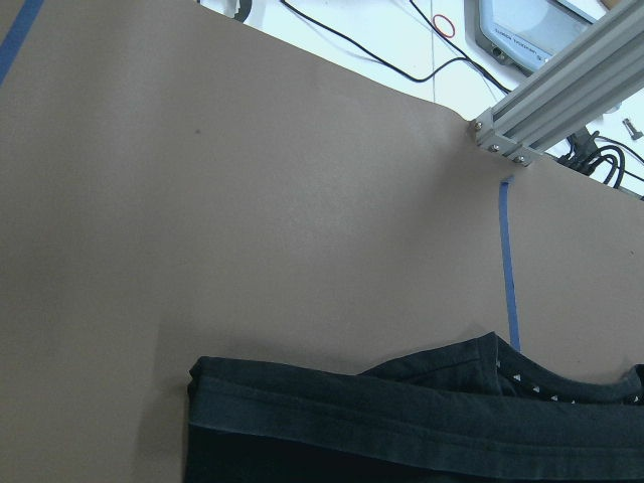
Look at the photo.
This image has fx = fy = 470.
Farther one, the point at (37, 302) or the point at (163, 111)? The point at (163, 111).
Would you say the point at (290, 20) lies more than 300 millimetres from where the camera is? Reply YES or NO. YES.
What's the camera's distance to the point at (431, 122) (mm)? No need to be exact. Don't use digits. Four hundred thirty millimetres.
Camera distance of the point at (350, 302) (mm)? No need to be exact. Don't use digits. Three hundred twenty-four millimetres.
Checking: how far is the point at (432, 442) from my camera right now (mm)? No need to be exact. Don't use digits. Two hundred ninety-one millimetres.
From the camera, how far is the point at (245, 96) (mm)? No need to be exact. Don't use digits. Three hundred fifty-one millimetres.
